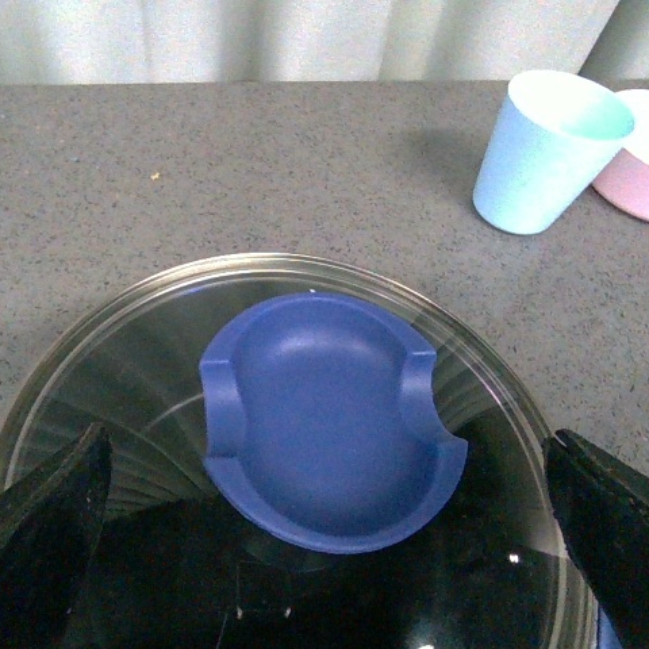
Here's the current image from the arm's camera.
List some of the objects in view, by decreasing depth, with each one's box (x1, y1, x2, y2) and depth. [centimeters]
light blue cup: [473, 70, 634, 235], 29.5 cm
blue plastic object: [200, 292, 468, 554], 12.0 cm

